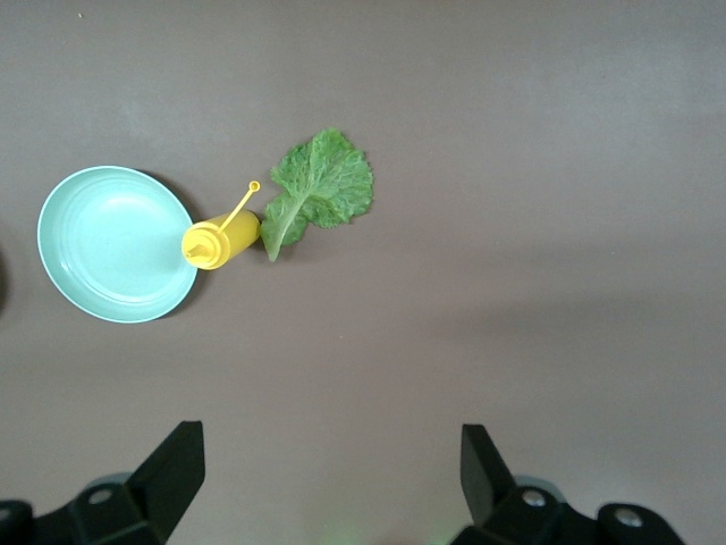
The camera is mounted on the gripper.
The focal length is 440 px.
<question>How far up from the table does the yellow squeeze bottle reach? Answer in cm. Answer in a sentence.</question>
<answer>The yellow squeeze bottle stands 15.6 centimeters high.</answer>
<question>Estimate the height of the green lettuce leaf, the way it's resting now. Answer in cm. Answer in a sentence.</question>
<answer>As it sits, the green lettuce leaf is 4.2 centimeters tall.</answer>
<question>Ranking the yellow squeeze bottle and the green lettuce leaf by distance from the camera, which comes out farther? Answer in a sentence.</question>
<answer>Comparing the yellow squeeze bottle with the green lettuce leaf, the object at greater depth is the green lettuce leaf.</answer>
